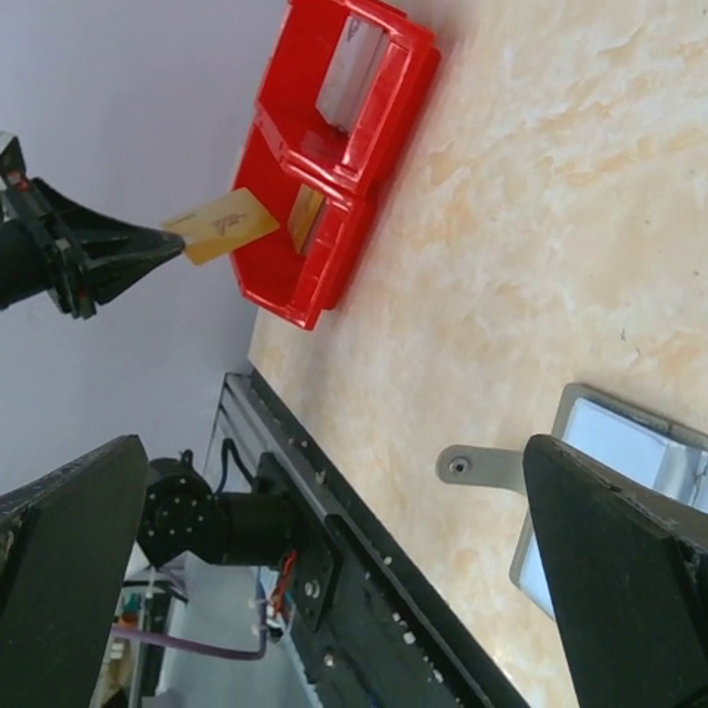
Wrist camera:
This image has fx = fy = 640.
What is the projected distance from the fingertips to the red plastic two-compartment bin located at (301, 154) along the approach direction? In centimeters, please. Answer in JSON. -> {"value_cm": 34.8}
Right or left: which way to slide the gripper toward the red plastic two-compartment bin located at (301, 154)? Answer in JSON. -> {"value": "left"}
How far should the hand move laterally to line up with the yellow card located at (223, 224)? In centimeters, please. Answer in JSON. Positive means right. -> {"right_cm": -10.1}
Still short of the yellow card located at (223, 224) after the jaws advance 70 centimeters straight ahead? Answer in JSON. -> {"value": false}
